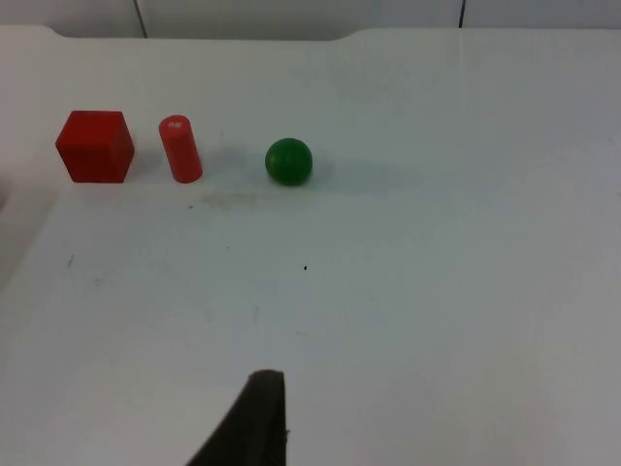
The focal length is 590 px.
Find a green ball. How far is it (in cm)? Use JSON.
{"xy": [287, 157], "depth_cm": 54.0}
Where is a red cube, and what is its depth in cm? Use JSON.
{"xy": [93, 143], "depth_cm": 54.1}
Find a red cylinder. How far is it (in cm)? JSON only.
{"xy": [176, 128], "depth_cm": 53.2}
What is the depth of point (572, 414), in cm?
40.4
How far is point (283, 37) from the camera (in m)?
0.762
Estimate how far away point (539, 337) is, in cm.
44.4
